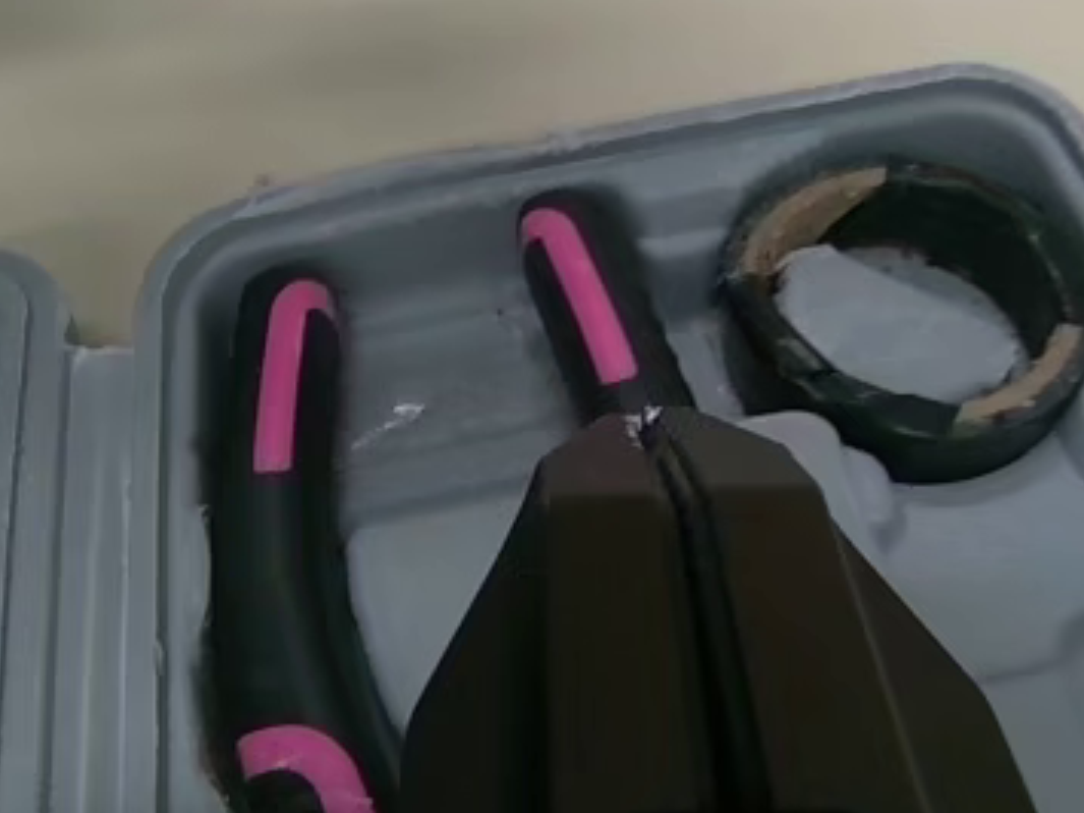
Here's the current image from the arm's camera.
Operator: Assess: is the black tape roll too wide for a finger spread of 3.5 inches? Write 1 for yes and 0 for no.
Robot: 0
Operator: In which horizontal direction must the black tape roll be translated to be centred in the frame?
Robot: left
